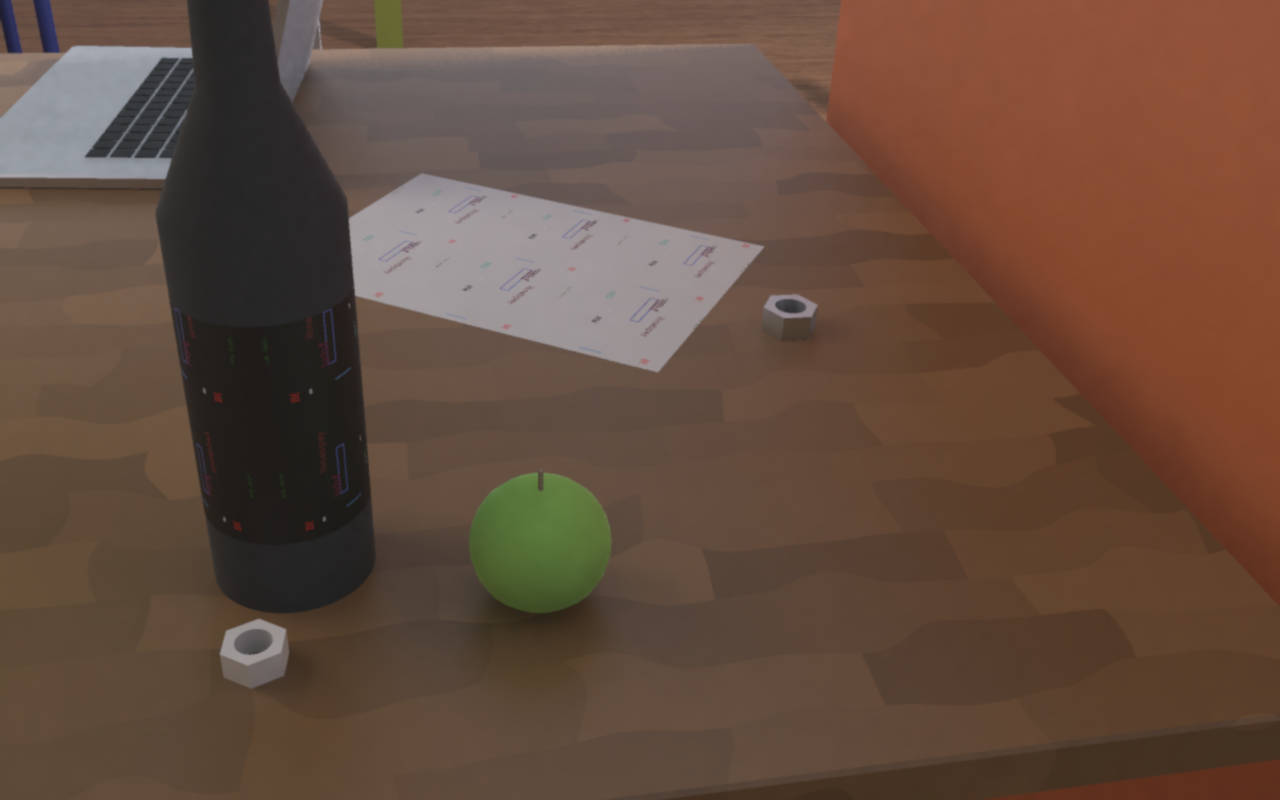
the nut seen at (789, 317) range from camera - 0.83 meters.
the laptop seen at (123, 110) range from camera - 1.11 meters.
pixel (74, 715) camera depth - 0.53 meters.
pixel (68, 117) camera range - 1.09 meters.
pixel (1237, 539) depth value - 0.81 meters.
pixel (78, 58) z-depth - 1.23 meters.
